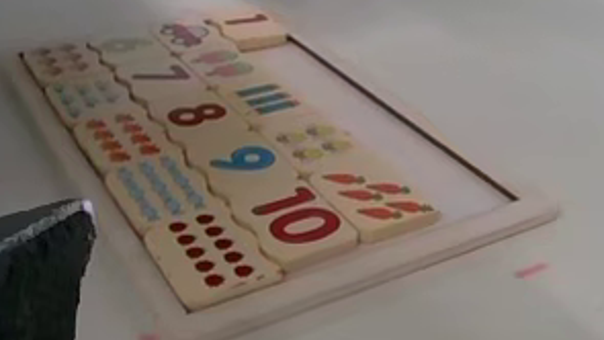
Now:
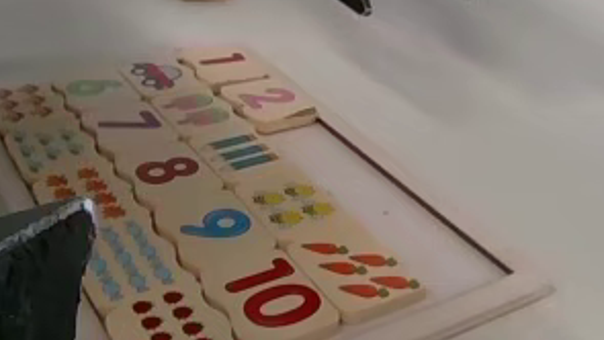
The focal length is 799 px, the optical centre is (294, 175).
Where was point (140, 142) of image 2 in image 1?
[171, 91]
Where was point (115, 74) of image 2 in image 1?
[146, 34]
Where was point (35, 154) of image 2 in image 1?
[75, 103]
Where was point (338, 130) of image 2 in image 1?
[356, 80]
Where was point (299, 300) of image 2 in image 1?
[320, 221]
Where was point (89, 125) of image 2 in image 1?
[123, 78]
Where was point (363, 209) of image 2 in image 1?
[379, 148]
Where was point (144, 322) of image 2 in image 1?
[179, 239]
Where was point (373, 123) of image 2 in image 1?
[389, 75]
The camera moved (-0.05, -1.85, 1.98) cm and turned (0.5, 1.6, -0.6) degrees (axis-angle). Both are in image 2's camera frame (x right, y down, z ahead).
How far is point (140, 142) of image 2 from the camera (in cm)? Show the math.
Same point in image 1: (171, 91)
Lens distortion: small
Corrected for the turn = (171, 91) rotated by (-0.5, -1.6, 0.6) degrees = (149, 96)
Disparity in y = 96 - 142 = -46 px
Pixels from centre = 96 - 175 = -79 px
Depth = (focal length * move down - pixels from centre * move ahead) / disparity = (799 * (-1.85) - (-79) * 1.98) / (-46) = (-1478.15 - (-156.42)) / (-46) = -1321.73 / (-46) = 28.7 cm
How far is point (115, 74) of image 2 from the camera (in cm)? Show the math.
Same point in image 1: (146, 34)
Lens distortion: small
Corrected for the turn = (146, 34) rotated by (-0.5, -1.6, 0.6) degrees = (124, 39)
Disparity in y = 39 - 74 = -35 px
Pixels from centre = 39 - 175 = -136 px
Depth = (focal length * move down - pixels from centre * move ahead) / disparity = (799 * (-1.85) - (-136) * 1.98) / (-35) = (-1478.15 - (-269.28)) / (-35) = -1208.87 / (-35) = 34.5 cm
